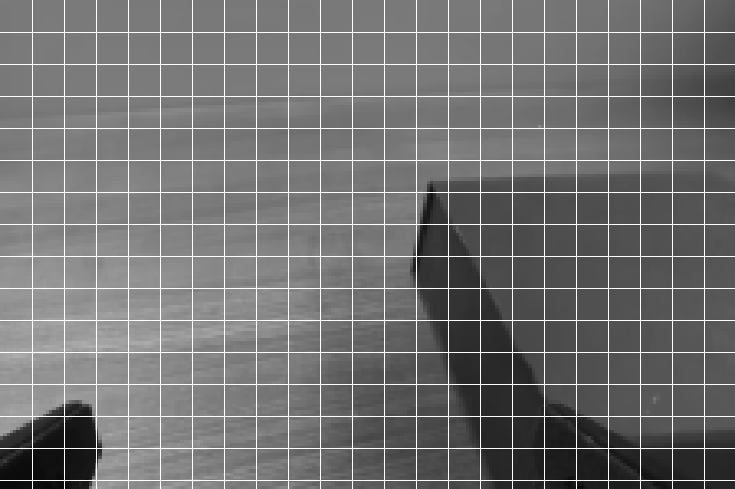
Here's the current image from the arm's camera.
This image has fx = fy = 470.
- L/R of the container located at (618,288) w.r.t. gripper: Right
